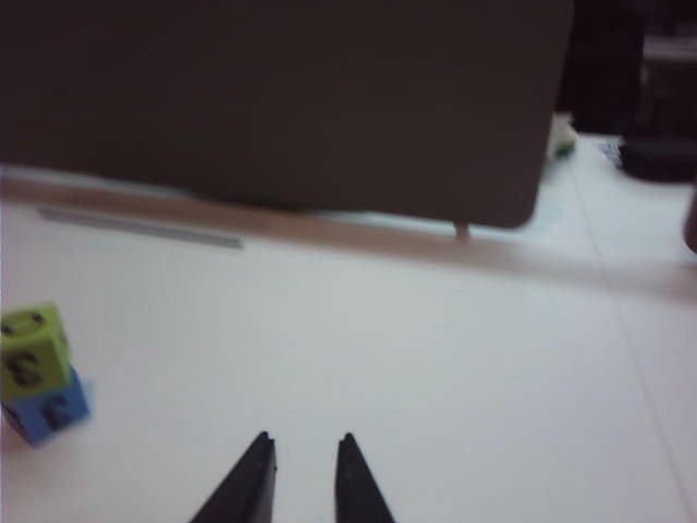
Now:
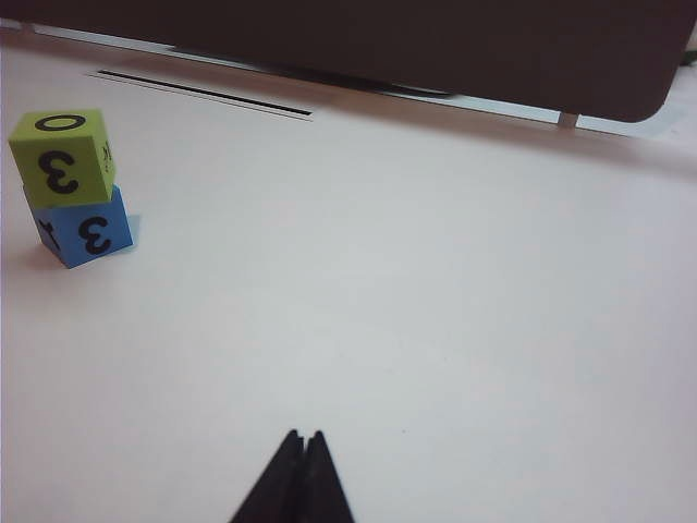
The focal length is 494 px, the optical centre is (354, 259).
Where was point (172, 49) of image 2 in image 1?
[110, 182]
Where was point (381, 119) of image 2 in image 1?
[306, 244]
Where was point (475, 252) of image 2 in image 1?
[388, 380]
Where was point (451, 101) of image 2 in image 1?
[364, 221]
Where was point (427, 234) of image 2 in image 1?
[348, 367]
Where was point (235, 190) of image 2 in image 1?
[178, 339]
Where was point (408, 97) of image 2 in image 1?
[328, 219]
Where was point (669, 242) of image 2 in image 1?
[542, 350]
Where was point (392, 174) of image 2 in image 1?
[317, 305]
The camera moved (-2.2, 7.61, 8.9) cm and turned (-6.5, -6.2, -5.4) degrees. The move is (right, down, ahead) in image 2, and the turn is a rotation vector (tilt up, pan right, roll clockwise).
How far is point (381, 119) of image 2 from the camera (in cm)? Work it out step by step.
Same point in image 1: (306, 244)
Lens distortion: small
Corrected for the turn = (306, 244) rotated by (6.5, 6.2, 5.4) degrees = (364, 186)
Parallax in y = 186 - 119 = 67 px
Pixels from centre = 186 - 259 = -73 px
Depth = (focal length * move down - pixels from centre * move ahead) / parallax = (494 * 7.61 - (-73) * 8.9) / 67 = (3759.34 - (-649.7)) / 67 = 4409.04 / 67 = 65.8 cm
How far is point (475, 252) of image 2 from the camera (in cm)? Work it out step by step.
Same point in image 1: (388, 380)
Lens distortion: small
Corrected for the turn = (388, 380) rotated by (6.5, 6.2, 5.4) degrees = (432, 328)
Parallax in y = 328 - 252 = 76 px
Pixels from centre = 328 - 259 = 69 px
Depth = (focal length * move down - pixels from centre * move ahead) / parallax = (494 * 7.61 - 69 * 8.9) / 76 = (3759.34 - 614.1) / 76 = 3145.24 / 76 = 41.4 cm
